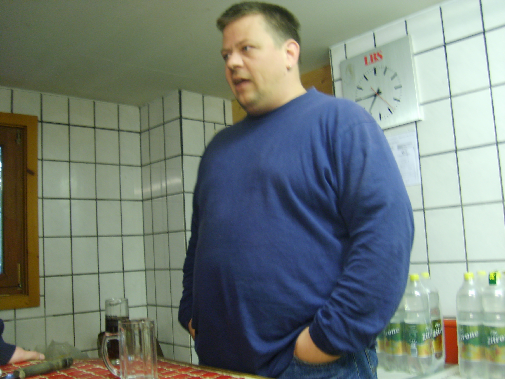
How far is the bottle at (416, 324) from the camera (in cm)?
174.0
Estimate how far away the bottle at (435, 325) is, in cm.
180.0
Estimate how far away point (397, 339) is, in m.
1.758
